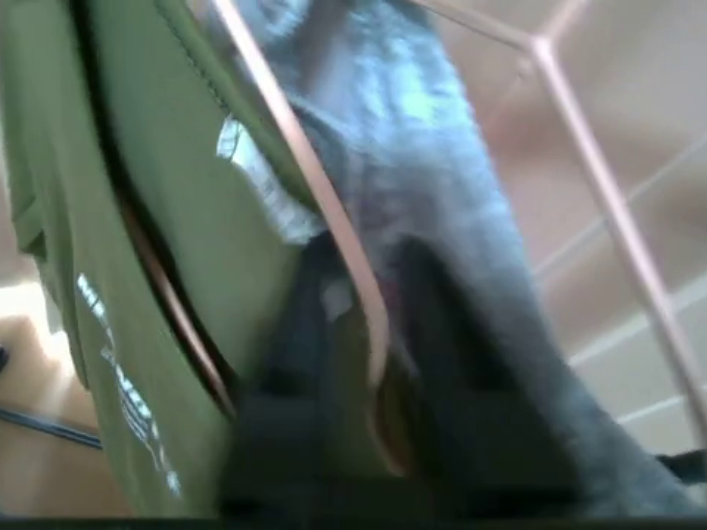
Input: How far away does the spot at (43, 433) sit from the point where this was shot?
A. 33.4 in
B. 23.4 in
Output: A
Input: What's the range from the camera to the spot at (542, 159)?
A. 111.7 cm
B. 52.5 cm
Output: B
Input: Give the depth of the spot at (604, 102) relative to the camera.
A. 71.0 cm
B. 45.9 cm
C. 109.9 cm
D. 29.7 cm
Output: B
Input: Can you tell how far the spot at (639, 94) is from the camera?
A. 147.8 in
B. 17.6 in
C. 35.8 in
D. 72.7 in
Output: B
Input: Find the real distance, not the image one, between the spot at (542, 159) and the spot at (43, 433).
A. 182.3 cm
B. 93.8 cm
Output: B
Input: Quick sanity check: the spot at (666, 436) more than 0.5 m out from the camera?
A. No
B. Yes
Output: B
